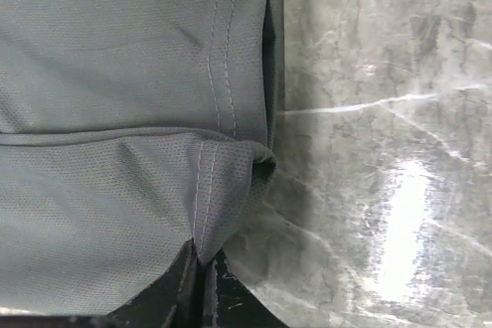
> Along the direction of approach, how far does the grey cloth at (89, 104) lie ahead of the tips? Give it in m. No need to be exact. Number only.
0.06
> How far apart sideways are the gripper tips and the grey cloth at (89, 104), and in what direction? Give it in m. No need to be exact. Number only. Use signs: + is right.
-0.05
